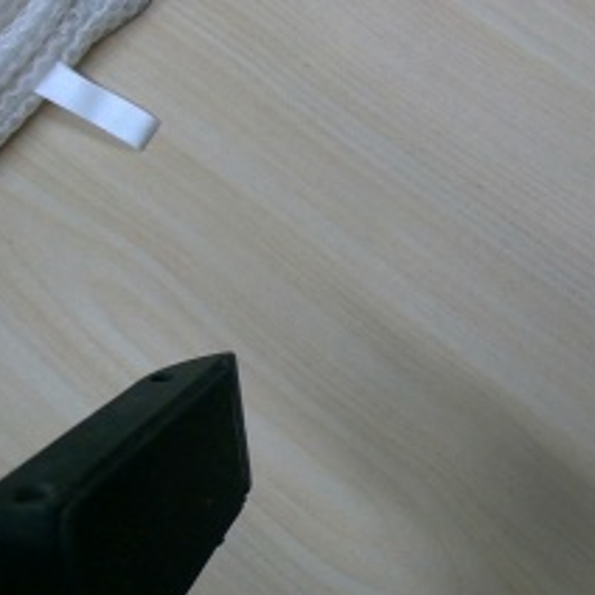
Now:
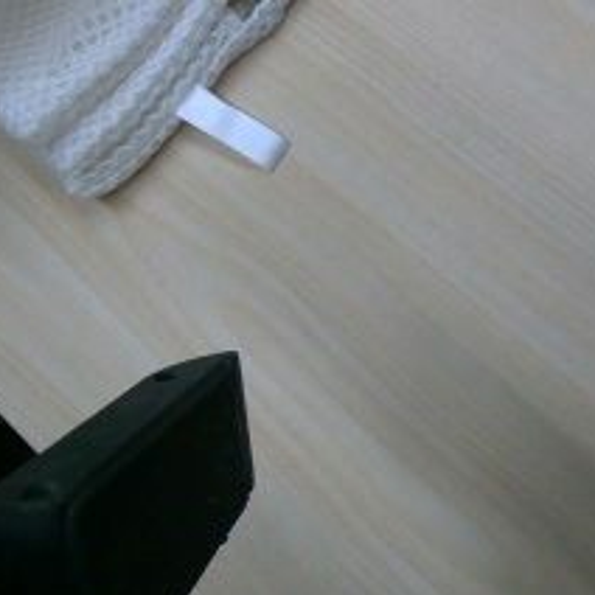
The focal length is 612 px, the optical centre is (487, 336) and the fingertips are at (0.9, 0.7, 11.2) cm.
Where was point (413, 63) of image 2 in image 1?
[284, 43]
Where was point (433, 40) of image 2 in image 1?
[303, 21]
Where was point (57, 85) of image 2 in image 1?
out of view
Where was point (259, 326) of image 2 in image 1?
[131, 304]
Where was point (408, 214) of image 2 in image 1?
[280, 189]
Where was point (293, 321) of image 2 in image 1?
[165, 297]
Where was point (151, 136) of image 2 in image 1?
[8, 113]
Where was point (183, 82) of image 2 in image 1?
[42, 59]
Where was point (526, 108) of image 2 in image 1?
[394, 84]
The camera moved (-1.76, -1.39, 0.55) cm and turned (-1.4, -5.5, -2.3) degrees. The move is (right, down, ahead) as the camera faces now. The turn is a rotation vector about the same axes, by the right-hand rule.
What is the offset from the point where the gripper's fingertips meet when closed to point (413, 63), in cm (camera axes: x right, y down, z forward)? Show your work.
In image 1: (284, 43)
Lens distortion: small
With the camera's turn undone = (284, 43) rotated by (1.4, 5.5, 2.3) degrees = (357, 26)
Parallax in x = 357 − 413 = -56 px
Pixels from centre = 357 − 487 = -130 px
Depth = (focal length × move right − pixels from centre × move ahead) ÷ parallax = (612 × (-1.76) − (-130) × 0.55) ÷ (-56) = (-1077.12 − (-71.5)) ÷ (-56) = -1005.62 ÷ (-56) = 18.0 cm
Right of the camera = (x − centre x) × depth ÷ focal length = (413 − 487) × 18.0 ÷ 612 = -2.2 cm
Down from the camera = (y − centre y) × depth ÷ focal length = (63 − 336) × 18.0 ÷ 612 = -8.0 cm
From the fingertips = (right, down, depth) − fingertips = (-2.2, -8.0, 18.0) − (0.9, 0.7, 11.2) = (-3.1, -8.7, 6.8) cm
If I closed now, would that point be between the fingertips? no
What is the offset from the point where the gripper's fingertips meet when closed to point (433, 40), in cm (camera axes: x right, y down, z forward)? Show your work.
In image 1: (303, 21)
Lens distortion: small
With the camera's turn undone = (303, 21) rotated by (1.4, 5.5, 2.3) degrees = (376, 3)
Parallax in x = 376 − 433 = -57 px
Pixels from centre = 376 − 487 = -111 px
Depth = (focal length × move right − pixels from centre × move ahead) ÷ parallax = (612 × (-1.76) − (-111) × 0.55) ÷ (-57) = (-1077.12 − (-61.05)) ÷ (-57) = -1016.07 ÷ (-57) = 17.8 cm
Right of the camera = (x − centre x) × depth ÷ focal length = (433 − 487) × 17.8 ÷ 612 = -1.6 cm
Down from the camera = (y − centre y) × depth ÷ focal length = (40 − 336) × 17.8 ÷ 612 = -8.6 cm
From the fingertips = (right, down, depth) − fingertips = (-1.6, -8.6, 17.8) − (0.9, 0.7, 11.2) = (-2.5, -9.3, 6.6) cm
If I closed now, would that point be between the fingertips? no
